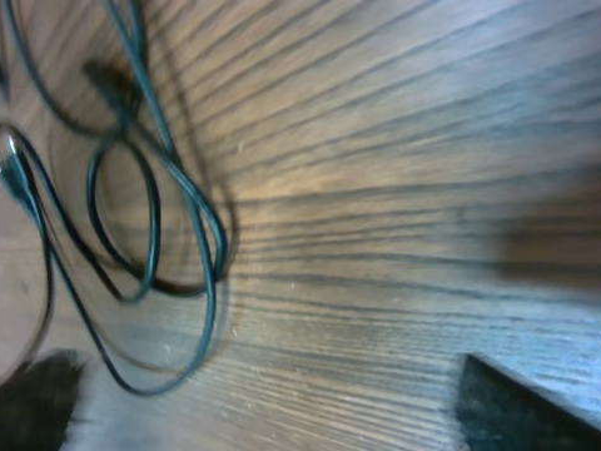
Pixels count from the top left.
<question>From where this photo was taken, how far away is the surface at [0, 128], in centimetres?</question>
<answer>I'd estimate 26.0 cm.</answer>
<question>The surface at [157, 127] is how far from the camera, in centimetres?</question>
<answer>It's 16.9 cm away.</answer>
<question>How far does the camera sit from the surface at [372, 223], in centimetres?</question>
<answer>13.0 cm or so.</answer>
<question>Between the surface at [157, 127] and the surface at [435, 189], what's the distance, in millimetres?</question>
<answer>About 116 mm apart.</answer>
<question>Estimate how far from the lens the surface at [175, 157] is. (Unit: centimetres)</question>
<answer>Roughly 16.8 cm from the viewpoint.</answer>
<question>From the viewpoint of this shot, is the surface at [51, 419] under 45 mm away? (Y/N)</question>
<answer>N</answer>
